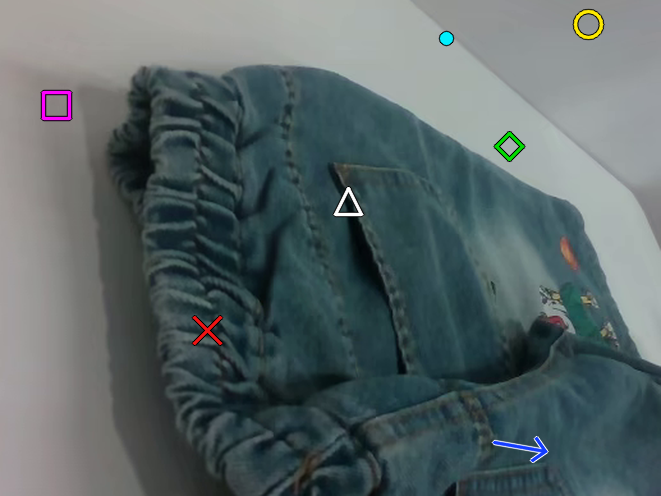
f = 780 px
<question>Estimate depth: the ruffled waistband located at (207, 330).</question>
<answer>I'd estimate 22.5 centimetres.</answer>
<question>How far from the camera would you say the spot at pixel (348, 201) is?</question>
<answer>That's 33.5 centimetres.</answer>
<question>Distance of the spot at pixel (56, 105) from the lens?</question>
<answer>Around 24.3 centimetres.</answer>
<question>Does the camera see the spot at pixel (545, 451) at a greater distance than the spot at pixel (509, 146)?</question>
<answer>No</answer>
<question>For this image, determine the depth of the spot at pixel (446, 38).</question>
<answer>I'd say 60.8 centimetres.</answer>
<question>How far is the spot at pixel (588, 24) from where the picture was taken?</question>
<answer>Looks like 63.3 centimetres.</answer>
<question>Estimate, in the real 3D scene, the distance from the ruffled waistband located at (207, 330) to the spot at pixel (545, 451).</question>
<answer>Roughly 20.8 centimetres in a straight line.</answer>
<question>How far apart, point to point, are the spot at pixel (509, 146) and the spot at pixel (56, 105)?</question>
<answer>Straight line: 44.4 centimetres.</answer>
